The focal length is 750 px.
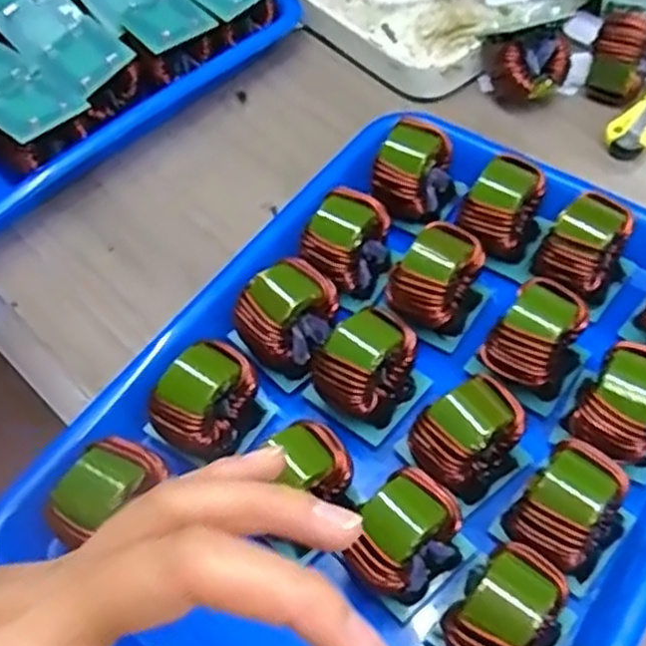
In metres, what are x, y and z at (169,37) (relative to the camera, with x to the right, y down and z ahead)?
(-0.091, -0.171, 0.473)

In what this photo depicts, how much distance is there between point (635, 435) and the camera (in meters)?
0.306

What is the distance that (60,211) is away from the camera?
0.472 meters

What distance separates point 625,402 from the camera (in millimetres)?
307

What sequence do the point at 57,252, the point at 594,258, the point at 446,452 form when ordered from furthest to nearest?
the point at 57,252 → the point at 594,258 → the point at 446,452

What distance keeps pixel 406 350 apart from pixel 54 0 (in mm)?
334

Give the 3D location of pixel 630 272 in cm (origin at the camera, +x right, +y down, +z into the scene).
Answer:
(16.3, -2.6, 39.0)

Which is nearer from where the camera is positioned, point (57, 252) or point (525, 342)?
point (525, 342)

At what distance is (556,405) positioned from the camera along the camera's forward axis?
1.154 ft

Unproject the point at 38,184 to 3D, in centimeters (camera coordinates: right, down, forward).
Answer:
(-15.9, -7.6, 43.9)

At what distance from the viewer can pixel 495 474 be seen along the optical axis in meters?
0.333

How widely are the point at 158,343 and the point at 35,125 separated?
6.08 inches

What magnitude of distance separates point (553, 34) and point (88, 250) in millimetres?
304

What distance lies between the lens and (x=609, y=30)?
451 millimetres

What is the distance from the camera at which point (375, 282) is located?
39.6cm

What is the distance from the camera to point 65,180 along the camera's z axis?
453 millimetres

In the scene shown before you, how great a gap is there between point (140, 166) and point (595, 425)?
1.048 ft

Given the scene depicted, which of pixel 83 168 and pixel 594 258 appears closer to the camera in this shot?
pixel 594 258

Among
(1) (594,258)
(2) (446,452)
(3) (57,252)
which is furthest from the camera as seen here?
(3) (57,252)

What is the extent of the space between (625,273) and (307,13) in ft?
0.926

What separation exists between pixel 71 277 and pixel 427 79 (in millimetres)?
248

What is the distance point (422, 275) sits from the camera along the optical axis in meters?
0.354

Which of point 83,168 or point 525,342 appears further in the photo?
point 83,168
